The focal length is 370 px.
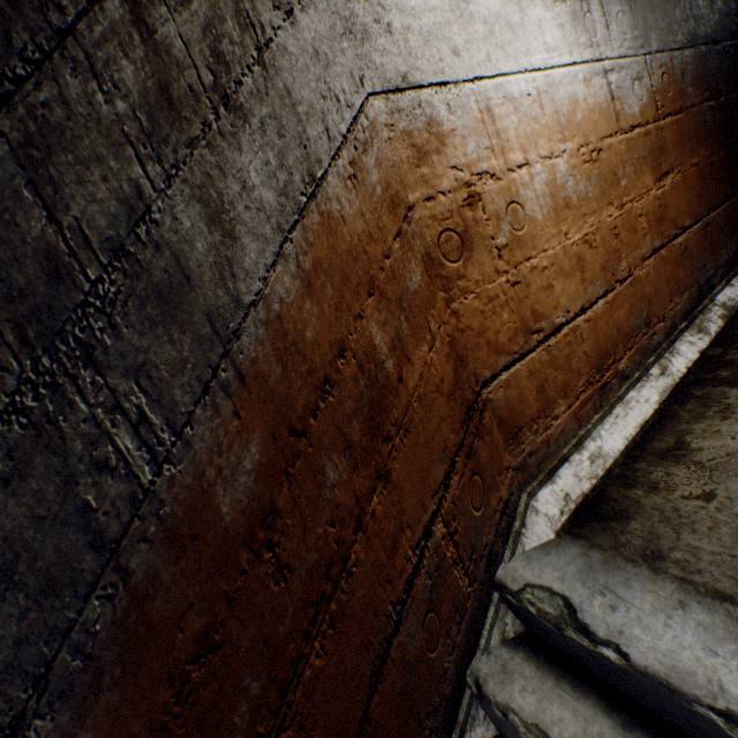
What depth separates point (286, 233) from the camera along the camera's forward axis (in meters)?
0.96

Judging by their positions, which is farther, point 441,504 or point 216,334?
point 441,504

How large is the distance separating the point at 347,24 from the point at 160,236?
845 millimetres

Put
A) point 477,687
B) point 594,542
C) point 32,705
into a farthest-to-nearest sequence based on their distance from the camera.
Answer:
point 594,542 → point 477,687 → point 32,705

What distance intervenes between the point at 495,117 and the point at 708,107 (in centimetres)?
218

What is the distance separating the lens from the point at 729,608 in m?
0.92

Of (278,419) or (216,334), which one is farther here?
(278,419)

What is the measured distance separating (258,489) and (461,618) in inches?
33.2

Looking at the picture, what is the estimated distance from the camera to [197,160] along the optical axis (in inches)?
33.6

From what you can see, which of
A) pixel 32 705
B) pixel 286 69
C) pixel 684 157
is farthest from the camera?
pixel 684 157

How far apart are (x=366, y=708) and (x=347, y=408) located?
0.84 m

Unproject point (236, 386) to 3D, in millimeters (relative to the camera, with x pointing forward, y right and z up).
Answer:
(882, -316, -43)

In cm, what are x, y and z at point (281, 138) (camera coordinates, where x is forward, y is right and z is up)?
(96, -23, 60)

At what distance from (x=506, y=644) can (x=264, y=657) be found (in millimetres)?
817

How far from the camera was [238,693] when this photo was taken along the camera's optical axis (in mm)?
863

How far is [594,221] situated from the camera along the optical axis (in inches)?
66.5

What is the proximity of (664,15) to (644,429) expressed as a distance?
7.86 ft

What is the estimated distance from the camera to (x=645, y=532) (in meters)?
1.22

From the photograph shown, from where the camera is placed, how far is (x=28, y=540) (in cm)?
69

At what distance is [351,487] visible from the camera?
1026mm

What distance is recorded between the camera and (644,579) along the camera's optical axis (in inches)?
41.8

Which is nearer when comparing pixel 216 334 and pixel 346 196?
pixel 216 334

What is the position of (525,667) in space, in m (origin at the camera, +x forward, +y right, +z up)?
(1.15, 0.49, -0.93)
